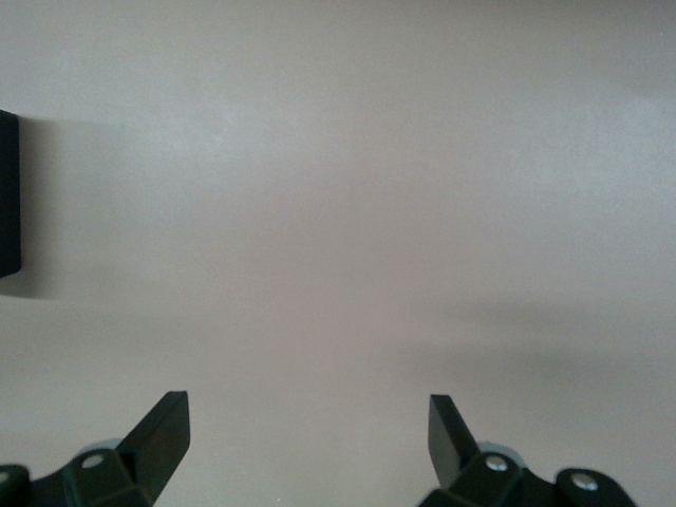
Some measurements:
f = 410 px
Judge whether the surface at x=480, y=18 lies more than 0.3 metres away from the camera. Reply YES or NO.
YES

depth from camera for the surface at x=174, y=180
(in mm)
552 millimetres

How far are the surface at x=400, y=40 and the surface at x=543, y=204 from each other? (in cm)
27.7 centimetres

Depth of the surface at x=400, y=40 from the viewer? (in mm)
510 millimetres

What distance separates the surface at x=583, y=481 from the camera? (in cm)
9.5 centimetres

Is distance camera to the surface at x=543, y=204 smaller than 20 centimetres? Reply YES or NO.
NO

